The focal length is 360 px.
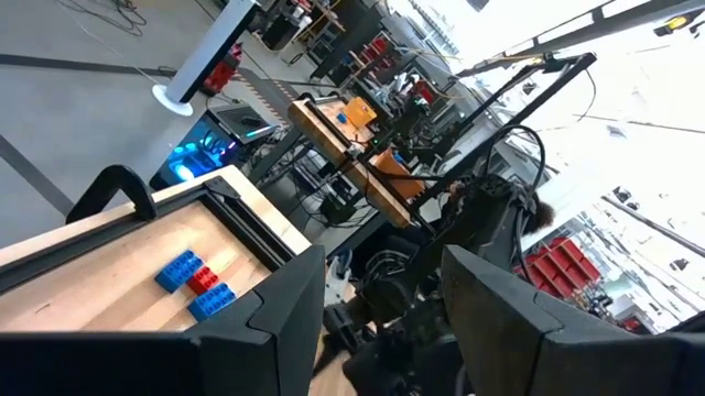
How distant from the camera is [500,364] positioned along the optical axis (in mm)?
73

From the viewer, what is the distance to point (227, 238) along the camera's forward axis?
2.062 feet

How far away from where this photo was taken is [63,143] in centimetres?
158.8

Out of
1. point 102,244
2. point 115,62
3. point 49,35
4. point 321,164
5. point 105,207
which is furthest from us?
point 321,164

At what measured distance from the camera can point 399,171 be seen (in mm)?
1829

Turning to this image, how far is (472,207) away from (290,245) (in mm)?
374

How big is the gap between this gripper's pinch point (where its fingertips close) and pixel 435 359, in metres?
0.289

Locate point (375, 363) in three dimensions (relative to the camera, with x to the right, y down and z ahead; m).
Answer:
(0.023, 0.182, 0.396)

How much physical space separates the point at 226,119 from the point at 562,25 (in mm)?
2676

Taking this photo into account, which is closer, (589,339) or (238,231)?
(589,339)

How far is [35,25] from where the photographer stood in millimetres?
1982

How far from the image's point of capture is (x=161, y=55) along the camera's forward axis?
283.7 centimetres

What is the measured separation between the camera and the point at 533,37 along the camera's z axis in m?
3.350

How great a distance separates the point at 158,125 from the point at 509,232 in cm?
228.5

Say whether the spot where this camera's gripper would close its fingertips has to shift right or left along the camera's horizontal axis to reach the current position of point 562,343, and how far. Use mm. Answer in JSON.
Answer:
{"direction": "right", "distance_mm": 23}

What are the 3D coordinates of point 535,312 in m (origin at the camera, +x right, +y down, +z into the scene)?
(0.034, 0.021, 0.066)

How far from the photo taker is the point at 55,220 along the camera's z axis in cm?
132.7

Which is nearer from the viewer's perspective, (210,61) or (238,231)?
(238,231)

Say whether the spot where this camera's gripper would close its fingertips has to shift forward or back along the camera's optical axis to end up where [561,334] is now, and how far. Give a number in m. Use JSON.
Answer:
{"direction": "back", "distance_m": 0.051}

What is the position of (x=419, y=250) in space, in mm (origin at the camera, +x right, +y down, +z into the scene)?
(116, 89, 645)

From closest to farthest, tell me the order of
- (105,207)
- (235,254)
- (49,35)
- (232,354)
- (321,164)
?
(232,354) → (105,207) → (235,254) → (49,35) → (321,164)

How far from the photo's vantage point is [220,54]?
2349 millimetres

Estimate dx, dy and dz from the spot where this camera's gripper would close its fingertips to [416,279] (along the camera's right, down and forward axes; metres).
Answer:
(0.099, 0.120, 0.519)

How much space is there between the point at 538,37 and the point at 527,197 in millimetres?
3424

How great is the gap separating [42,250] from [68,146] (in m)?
1.586

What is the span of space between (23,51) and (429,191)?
2.185m

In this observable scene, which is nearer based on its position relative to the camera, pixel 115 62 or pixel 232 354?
pixel 232 354
